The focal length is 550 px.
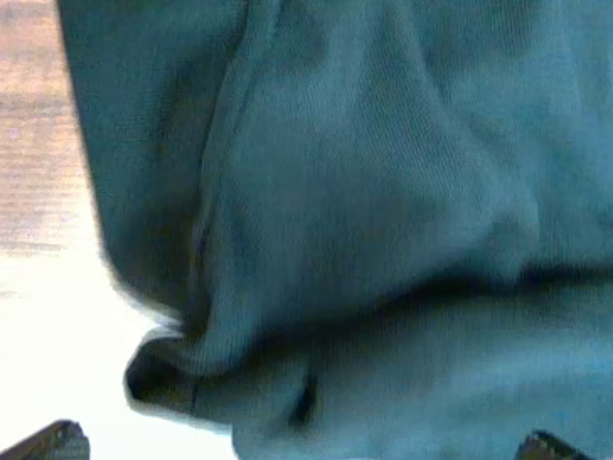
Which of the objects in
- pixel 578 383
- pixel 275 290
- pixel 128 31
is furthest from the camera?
pixel 578 383

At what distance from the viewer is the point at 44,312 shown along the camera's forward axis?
17.1cm

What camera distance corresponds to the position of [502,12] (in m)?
0.167

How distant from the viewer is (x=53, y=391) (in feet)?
0.590

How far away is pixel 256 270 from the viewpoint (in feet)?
0.565

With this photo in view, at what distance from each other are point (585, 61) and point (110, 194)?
154 millimetres

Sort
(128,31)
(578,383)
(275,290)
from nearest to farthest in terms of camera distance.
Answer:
1. (128,31)
2. (275,290)
3. (578,383)

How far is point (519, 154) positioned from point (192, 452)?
0.510 feet

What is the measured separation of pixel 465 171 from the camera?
17.2 cm

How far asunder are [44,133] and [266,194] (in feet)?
0.215

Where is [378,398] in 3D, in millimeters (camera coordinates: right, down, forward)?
(24, 56, 179)

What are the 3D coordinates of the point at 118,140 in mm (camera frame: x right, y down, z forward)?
(-54, -26, 159)

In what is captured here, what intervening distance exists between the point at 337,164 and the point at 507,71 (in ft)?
0.196

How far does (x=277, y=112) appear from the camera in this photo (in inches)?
6.35

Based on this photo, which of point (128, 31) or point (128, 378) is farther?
point (128, 378)

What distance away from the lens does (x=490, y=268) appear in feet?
0.622

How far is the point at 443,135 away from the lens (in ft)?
0.558

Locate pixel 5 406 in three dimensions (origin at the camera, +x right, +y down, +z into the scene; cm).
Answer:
(-10.0, 5.9, 17.8)

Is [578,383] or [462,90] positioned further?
[578,383]

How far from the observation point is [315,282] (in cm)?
17.6

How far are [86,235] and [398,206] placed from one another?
96 millimetres

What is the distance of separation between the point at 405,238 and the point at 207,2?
90 mm

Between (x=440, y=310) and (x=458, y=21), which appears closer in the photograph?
(x=458, y=21)
